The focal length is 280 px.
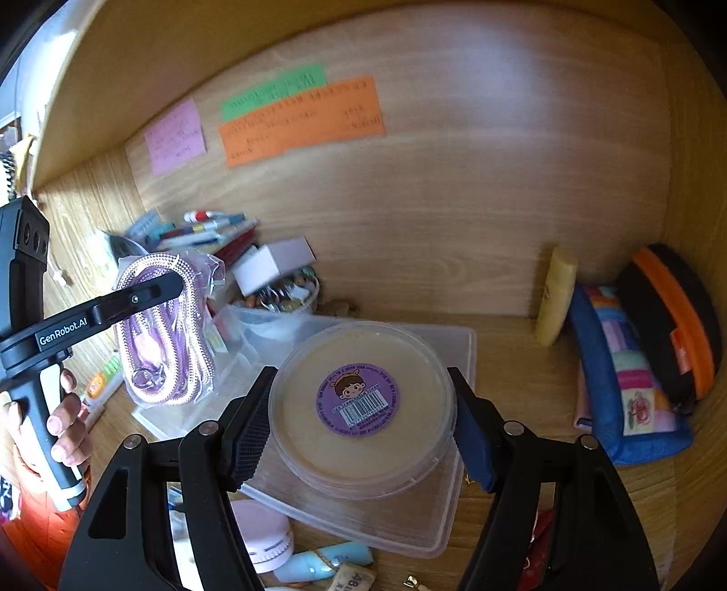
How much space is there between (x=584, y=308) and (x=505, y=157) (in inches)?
6.32

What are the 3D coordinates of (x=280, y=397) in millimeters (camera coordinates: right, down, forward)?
(-29, 35, 96)

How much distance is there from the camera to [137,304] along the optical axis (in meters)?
0.137

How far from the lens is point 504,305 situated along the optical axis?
0.304 metres

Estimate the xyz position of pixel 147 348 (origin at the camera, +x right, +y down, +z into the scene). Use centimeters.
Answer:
(-14.9, 3.2, 15.5)

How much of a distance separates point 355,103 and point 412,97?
2.22 inches

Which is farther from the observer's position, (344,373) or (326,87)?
(326,87)

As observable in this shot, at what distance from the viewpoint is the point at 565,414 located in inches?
7.50

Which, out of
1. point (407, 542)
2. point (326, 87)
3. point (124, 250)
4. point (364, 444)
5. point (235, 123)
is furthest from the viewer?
point (235, 123)

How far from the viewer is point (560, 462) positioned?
0.185ft

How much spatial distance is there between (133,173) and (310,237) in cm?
40.8

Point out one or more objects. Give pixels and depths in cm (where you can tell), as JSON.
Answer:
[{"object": "orange-trimmed black case", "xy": [677, 314]}, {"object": "blue patchwork pouch", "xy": [627, 387]}, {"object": "round lidded tub", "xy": [364, 400], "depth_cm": 9.3}]

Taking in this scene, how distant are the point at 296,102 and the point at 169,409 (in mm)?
334

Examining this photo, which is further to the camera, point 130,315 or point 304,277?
point 304,277

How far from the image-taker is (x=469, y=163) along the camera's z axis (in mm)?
228

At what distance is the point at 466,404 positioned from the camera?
0.275 feet

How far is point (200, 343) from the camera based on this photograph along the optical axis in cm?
17.7

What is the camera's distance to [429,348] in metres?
0.103
